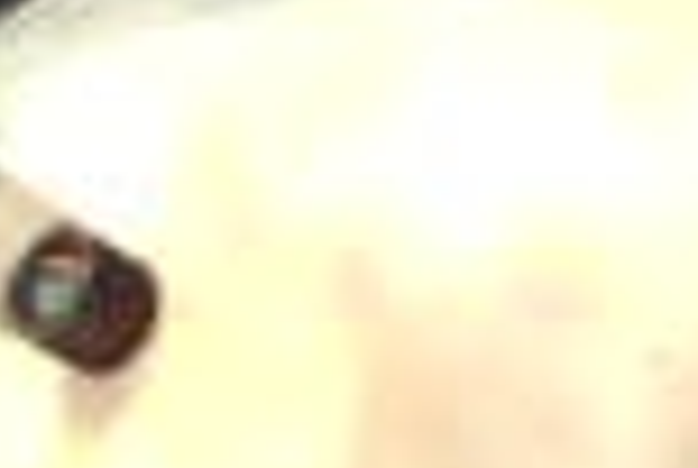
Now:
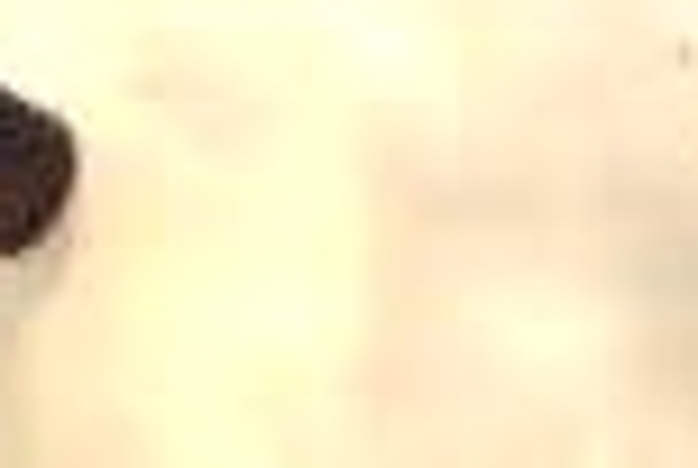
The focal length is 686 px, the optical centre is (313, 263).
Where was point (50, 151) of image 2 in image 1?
[140, 292]
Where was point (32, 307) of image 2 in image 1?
[113, 418]
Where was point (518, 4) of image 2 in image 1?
[530, 217]
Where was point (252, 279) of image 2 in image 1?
[304, 421]
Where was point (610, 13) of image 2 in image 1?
[600, 232]
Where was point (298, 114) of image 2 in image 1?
[349, 290]
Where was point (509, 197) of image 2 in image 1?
[508, 377]
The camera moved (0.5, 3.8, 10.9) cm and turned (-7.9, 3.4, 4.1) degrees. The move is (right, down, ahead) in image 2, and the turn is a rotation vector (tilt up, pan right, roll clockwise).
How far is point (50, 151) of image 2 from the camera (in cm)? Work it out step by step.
In image 1: (140, 292)
Lens distortion: too large to triangulate
Depth by eye ≈ 47.6 cm
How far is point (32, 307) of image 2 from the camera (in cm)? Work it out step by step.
In image 1: (113, 418)
Lens distortion: too large to triangulate
Depth by eye ≈ 48.1 cm
